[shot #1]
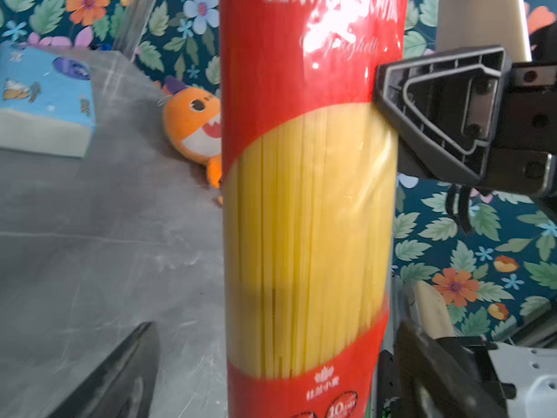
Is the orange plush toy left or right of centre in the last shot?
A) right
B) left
B)

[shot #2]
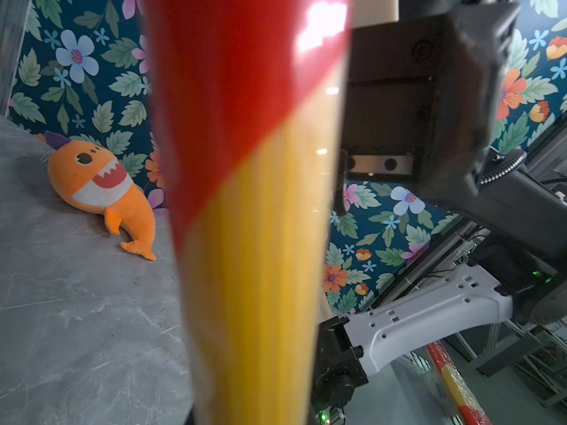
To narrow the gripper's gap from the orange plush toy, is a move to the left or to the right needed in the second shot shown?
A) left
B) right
A)

